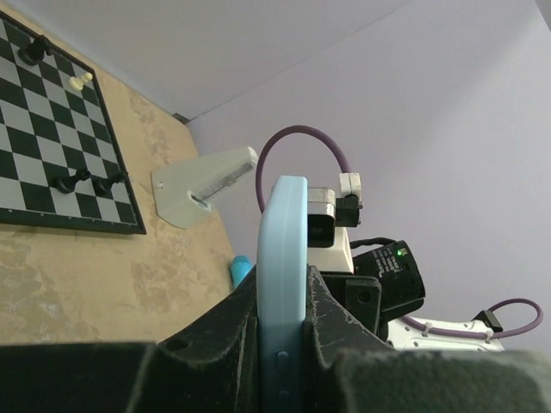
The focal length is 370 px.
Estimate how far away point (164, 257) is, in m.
0.629
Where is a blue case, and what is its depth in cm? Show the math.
Position in the image: (281, 234)
Endpoints: (256, 294), (306, 294)
Apparent span = 306 - 256 = 50 px
Physical span ≈ 1.2 cm
Distance from the camera = focal length × physical span / apparent span = 370 × 1.2 / 50 = 8.9 cm
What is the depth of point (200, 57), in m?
0.833
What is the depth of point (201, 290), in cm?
70.0
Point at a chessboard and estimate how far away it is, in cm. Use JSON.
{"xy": [28, 132], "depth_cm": 44.0}
